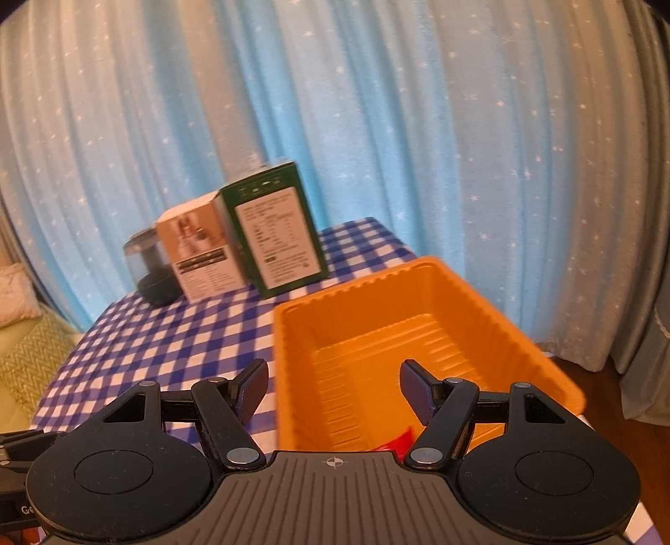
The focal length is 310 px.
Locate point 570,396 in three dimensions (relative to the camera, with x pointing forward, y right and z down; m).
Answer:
(0.164, 0.166, 0.075)

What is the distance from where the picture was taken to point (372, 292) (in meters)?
0.38

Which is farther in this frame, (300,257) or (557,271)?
(557,271)

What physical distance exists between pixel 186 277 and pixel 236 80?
18.36 inches

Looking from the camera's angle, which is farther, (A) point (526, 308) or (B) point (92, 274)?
(B) point (92, 274)

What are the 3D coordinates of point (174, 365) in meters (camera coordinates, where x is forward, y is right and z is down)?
(0.428, -0.242, 0.115)

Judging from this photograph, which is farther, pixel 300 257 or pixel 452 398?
pixel 300 257

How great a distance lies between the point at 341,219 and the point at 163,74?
66.4cm

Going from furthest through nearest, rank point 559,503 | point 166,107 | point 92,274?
point 92,274
point 166,107
point 559,503

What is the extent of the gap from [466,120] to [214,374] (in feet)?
2.44

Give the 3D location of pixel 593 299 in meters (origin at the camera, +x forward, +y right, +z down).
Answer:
(0.828, 0.918, 0.032)

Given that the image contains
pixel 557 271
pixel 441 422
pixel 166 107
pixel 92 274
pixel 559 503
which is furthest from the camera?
pixel 92 274

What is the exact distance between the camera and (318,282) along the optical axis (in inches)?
20.92

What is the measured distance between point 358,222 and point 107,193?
83.5 centimetres

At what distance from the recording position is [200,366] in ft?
1.36

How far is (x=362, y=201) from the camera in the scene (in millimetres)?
761

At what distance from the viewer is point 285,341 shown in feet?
1.05

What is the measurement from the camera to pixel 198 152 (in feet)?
2.59

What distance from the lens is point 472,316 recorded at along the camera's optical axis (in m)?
0.29

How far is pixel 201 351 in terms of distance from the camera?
445mm

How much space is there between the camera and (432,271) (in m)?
0.37

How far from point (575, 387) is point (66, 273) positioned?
1.61 m

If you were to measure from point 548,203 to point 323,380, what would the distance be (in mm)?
808
